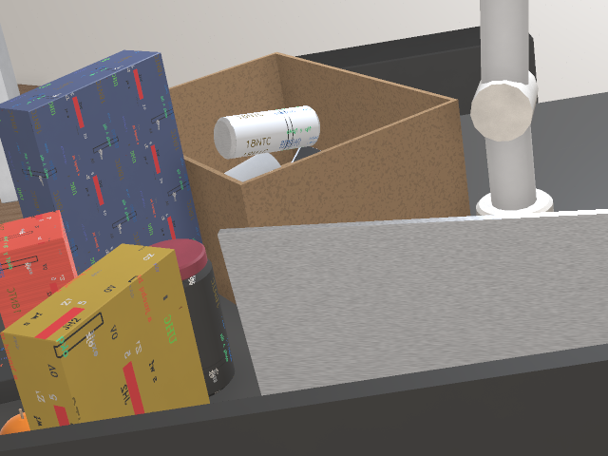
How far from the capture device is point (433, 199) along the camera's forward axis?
1.328 metres

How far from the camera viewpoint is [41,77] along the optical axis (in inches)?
211.76

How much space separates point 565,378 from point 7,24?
501.1 centimetres

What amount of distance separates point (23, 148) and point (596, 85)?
9.225ft

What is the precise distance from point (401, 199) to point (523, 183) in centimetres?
14.7

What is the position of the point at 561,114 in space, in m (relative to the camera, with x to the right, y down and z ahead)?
(0.389, -0.171, 1.689)

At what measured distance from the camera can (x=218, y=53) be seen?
180.78 inches

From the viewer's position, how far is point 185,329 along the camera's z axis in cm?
98.2

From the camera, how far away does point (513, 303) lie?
35.91 inches

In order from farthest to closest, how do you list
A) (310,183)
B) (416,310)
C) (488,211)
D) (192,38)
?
(192,38) > (488,211) > (310,183) > (416,310)

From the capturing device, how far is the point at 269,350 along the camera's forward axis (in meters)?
0.993

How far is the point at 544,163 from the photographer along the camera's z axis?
60.16 inches

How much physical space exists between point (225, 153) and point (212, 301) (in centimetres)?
35.2

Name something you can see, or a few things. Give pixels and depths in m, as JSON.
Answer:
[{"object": "can", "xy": [266, 131], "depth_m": 1.412}]

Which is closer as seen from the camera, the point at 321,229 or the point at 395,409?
the point at 395,409

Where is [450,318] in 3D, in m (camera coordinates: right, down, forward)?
(0.122, 0.076, 0.933)

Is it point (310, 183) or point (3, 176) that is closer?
point (310, 183)

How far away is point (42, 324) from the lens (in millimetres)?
869
